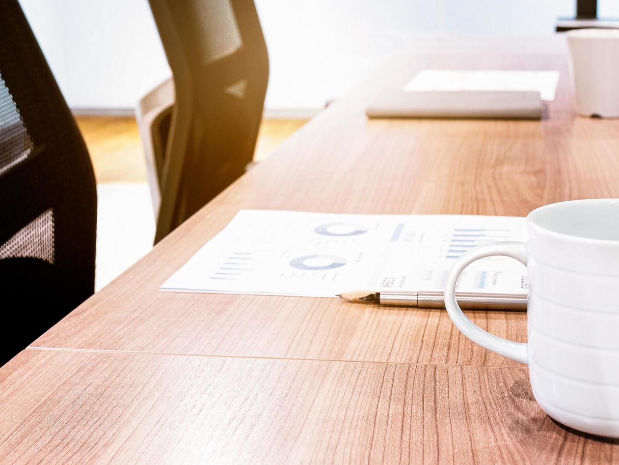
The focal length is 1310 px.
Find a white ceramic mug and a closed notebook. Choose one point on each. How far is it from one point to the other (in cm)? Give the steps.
White ceramic mug: at (613, 312), depth ≈ 63.7 cm
Closed notebook: at (457, 103), depth ≈ 128.6 cm
Gap across the image ≈ 16.2 cm
Depth gap = 128.6 − 63.7 = 64.9 cm
Total distance = √(gap across the image² + depth gap²) = √(16.2² + 64.9²) = 66.9 cm
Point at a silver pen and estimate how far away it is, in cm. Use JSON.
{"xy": [437, 300], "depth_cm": 78.5}
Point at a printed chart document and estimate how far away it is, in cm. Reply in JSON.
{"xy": [350, 253], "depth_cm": 86.9}
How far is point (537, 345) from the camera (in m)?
0.664
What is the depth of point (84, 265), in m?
1.088
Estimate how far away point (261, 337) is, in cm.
75.9
